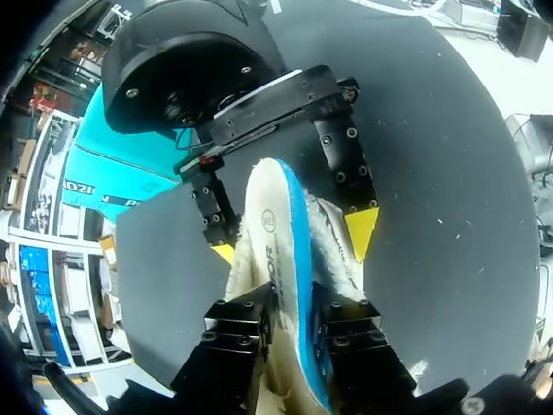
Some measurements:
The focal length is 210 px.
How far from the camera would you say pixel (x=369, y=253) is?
Estimated at 5.2 inches.

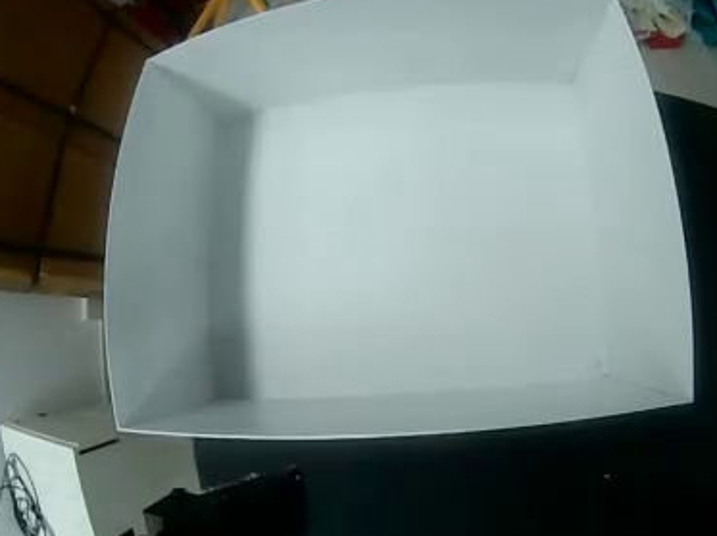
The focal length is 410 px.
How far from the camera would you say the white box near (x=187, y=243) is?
Estimated at 14.0 inches.

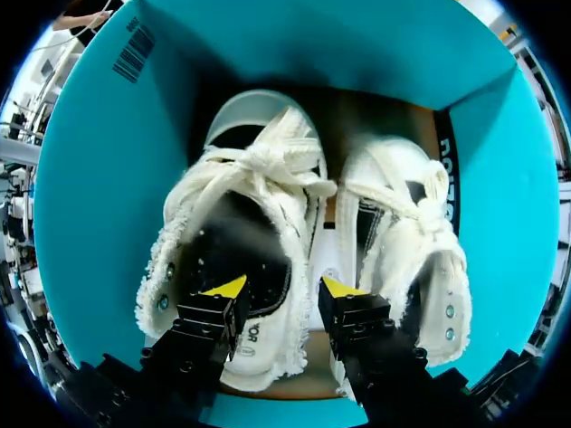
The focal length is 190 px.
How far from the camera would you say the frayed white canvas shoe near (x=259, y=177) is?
Estimated at 3.4 inches.

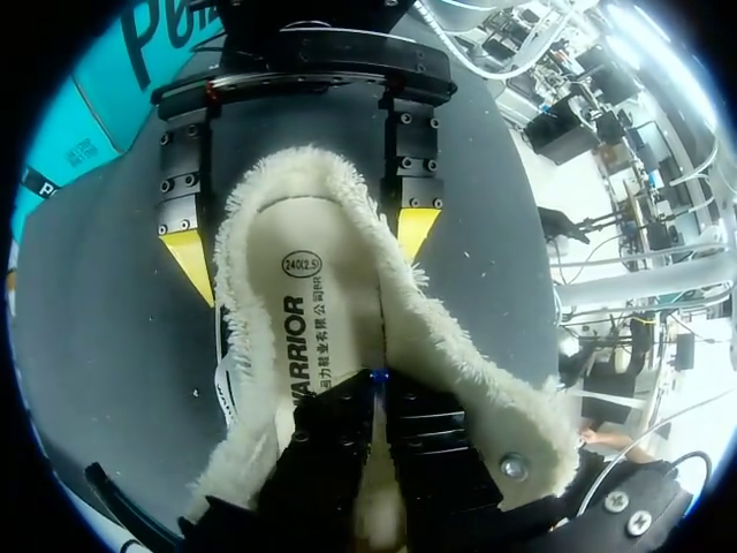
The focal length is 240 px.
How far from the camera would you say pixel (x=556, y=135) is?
Estimated at 46.3 inches.

